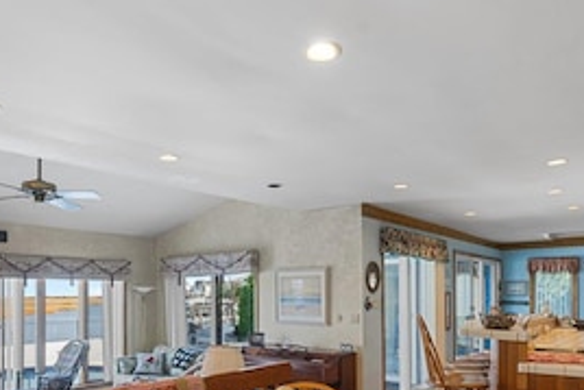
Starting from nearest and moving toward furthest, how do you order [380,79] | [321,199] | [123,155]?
[380,79] → [123,155] → [321,199]

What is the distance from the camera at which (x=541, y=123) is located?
3.18m

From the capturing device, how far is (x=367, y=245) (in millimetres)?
5790

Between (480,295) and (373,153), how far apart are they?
6.62m

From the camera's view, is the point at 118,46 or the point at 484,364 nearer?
the point at 118,46

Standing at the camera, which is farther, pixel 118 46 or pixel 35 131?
pixel 35 131

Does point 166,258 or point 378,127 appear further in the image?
point 166,258

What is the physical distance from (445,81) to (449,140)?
0.99 m

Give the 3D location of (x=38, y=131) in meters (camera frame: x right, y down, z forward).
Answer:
(-1.61, -0.37, 3.18)

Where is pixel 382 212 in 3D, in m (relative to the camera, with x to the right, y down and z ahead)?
(1.02, 0.27, 6.07)

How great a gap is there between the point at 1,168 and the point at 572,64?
5039 millimetres

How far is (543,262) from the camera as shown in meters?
9.65

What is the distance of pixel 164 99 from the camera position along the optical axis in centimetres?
269

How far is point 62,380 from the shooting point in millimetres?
5196

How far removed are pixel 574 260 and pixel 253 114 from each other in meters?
8.52

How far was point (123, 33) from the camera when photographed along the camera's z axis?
2043 mm

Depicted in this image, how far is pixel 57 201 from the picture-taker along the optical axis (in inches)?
189

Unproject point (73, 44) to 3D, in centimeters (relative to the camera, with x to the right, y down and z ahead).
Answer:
(-89, -57, 211)

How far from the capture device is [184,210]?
7.31 metres

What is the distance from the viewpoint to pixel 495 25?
2.07 meters

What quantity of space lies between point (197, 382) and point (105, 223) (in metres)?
5.32

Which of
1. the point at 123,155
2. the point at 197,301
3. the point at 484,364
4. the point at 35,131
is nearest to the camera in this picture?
the point at 35,131

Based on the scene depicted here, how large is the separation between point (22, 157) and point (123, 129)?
2550 millimetres
